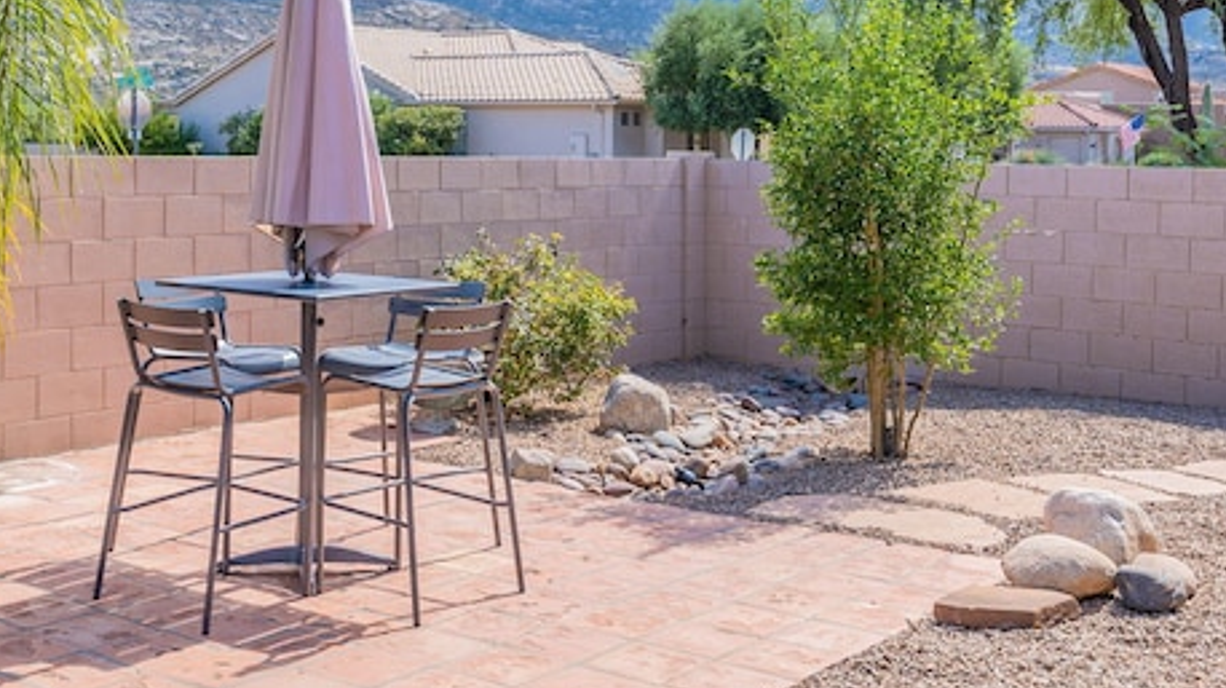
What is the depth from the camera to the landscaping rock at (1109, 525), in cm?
490.2
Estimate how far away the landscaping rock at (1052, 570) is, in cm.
451.2
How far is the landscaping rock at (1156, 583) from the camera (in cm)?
440.2
